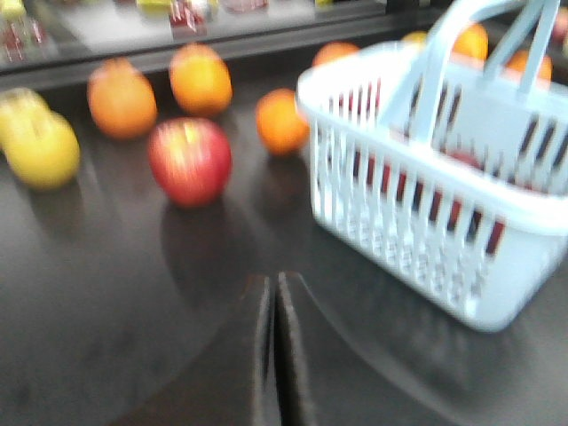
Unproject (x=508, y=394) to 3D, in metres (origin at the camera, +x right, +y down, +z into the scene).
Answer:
(0.177, 0.150, 0.335)

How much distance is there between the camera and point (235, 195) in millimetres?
541

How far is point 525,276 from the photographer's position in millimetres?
324

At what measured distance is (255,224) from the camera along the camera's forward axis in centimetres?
49.5

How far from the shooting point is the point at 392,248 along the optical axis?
0.403 m

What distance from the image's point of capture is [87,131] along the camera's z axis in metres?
0.674

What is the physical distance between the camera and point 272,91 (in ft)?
2.615

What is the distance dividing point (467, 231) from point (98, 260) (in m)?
0.347

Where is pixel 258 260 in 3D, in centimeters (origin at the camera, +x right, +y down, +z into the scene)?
(-1.6, 6.7, 44.9)

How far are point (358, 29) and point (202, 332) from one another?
2.269 ft

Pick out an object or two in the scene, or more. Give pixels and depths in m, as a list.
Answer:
- basket (417,230): 0.360 m

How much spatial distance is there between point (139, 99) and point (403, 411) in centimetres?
61.6

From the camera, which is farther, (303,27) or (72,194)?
(303,27)

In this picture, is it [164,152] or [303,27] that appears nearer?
[164,152]

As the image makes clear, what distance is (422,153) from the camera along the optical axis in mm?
319

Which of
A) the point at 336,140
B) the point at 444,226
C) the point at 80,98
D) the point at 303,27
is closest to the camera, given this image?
the point at 444,226

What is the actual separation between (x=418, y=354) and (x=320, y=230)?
167 mm

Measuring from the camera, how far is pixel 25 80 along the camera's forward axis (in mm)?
652
